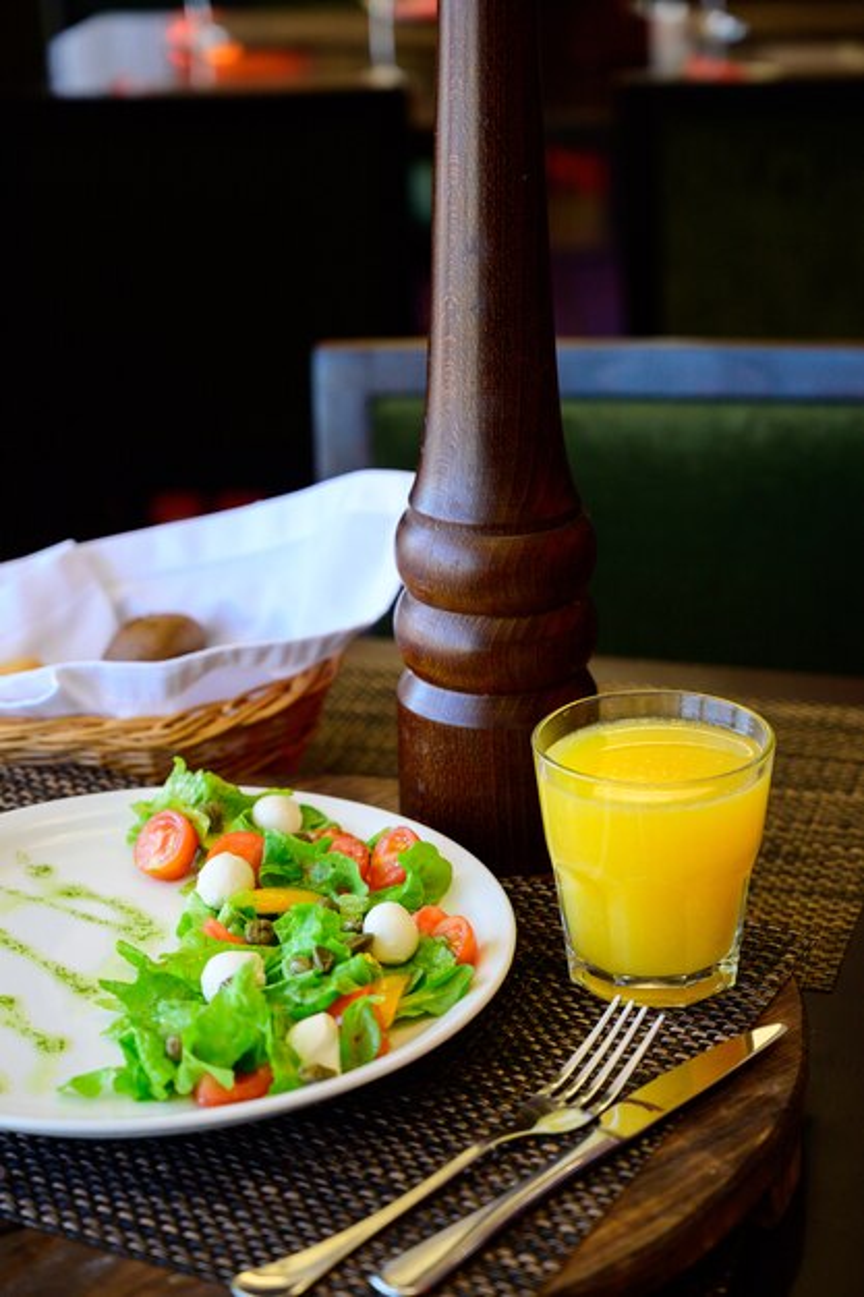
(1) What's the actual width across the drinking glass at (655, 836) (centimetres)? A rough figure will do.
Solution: 7 centimetres
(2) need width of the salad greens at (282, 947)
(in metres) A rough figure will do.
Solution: 0.15 metres
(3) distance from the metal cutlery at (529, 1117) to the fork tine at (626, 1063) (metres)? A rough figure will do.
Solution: 0.05 metres
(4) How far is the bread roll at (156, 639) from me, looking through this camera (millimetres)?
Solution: 1259 millimetres
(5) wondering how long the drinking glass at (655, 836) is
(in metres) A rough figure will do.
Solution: 0.11 metres
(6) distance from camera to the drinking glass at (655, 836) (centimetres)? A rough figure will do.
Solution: 94 centimetres
